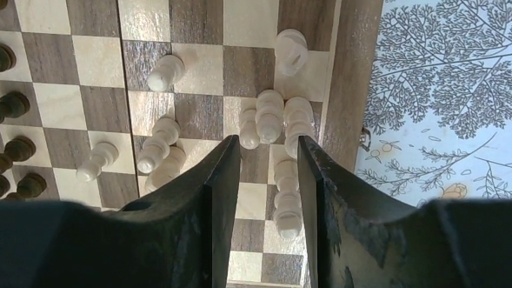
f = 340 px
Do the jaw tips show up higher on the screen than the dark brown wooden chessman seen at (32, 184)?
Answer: yes
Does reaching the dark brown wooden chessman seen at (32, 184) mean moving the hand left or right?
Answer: left
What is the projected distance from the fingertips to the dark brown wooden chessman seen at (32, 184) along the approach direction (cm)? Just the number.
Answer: 2.2
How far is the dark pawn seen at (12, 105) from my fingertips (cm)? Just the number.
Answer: 16.3
